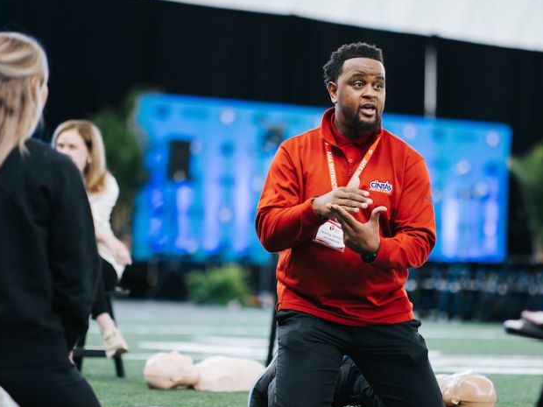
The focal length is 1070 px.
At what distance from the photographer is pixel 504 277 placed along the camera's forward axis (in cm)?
1470

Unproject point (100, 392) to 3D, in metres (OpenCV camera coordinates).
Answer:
(-0.81, 0.90, 5.17)

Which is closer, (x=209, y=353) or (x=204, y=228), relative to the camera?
(x=209, y=353)

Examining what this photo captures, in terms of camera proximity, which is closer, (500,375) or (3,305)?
(3,305)

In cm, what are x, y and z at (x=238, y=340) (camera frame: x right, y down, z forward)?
(-28, 117, 918)

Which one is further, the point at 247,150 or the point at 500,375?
the point at 247,150

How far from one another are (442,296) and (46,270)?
12216mm

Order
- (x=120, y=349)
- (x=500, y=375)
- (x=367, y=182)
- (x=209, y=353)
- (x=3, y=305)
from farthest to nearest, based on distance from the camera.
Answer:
(x=209, y=353) → (x=500, y=375) → (x=120, y=349) → (x=367, y=182) → (x=3, y=305)

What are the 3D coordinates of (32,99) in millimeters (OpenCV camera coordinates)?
(-625, -274, 2852)

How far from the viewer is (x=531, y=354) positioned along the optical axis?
8.65m

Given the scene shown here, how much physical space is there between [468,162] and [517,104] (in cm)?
194

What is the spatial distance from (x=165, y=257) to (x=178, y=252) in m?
0.21

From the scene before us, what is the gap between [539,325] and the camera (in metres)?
2.42

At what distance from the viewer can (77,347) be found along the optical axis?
553 cm

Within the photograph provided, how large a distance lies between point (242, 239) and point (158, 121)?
2.24 meters

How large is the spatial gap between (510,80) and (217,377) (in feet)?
50.0

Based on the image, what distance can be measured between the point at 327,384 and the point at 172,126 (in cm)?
1291

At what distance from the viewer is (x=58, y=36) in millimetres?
16112

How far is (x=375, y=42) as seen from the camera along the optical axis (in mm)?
18277

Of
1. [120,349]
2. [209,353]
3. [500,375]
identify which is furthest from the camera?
[209,353]

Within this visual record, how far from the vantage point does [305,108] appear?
17.4m

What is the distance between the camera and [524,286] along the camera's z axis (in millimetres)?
14430

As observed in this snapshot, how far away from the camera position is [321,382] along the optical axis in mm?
3856
